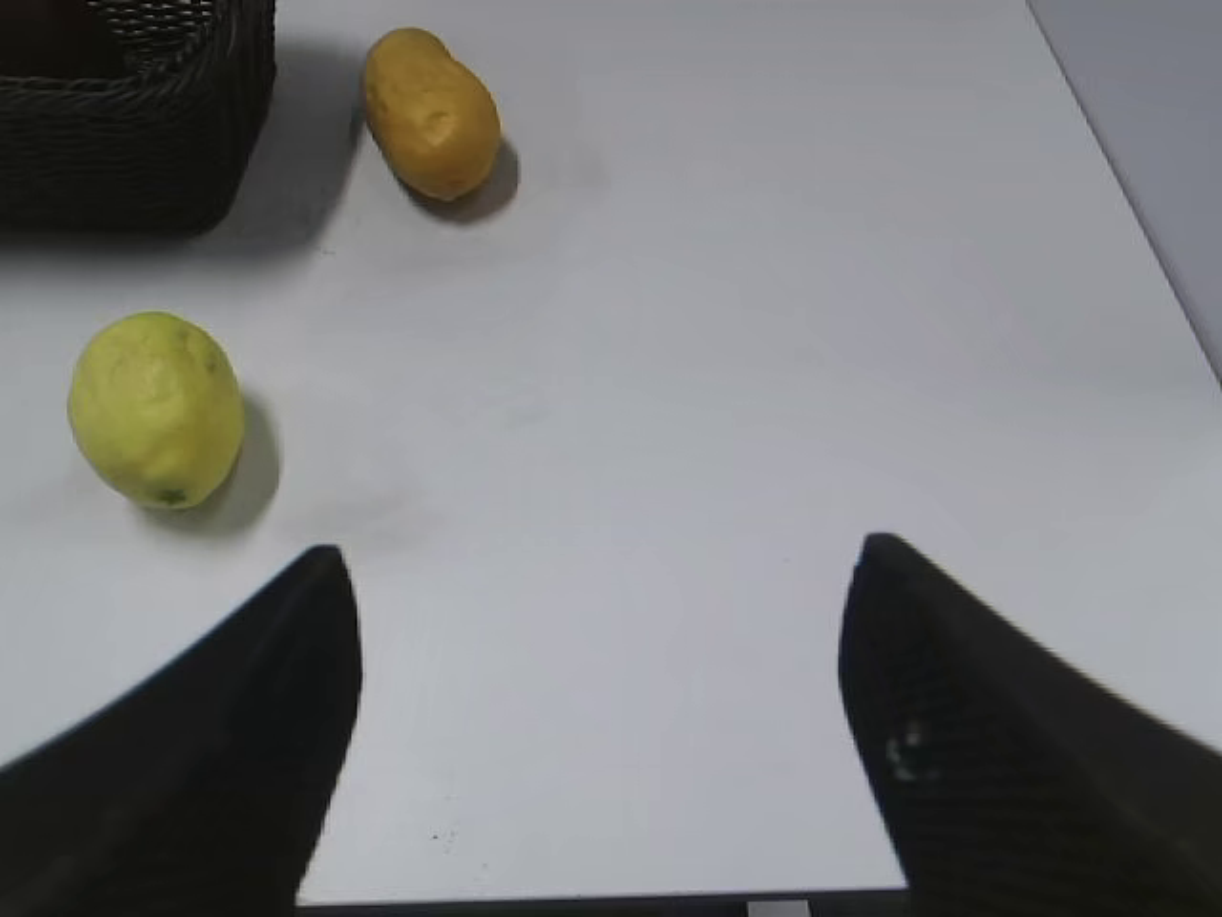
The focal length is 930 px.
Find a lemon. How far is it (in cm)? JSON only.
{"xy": [157, 409], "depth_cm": 36.4}
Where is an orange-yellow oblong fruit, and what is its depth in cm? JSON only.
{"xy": [434, 109], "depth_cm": 47.9}
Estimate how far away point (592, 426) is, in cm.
42.5
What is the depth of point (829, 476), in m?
0.401
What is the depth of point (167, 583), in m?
0.389
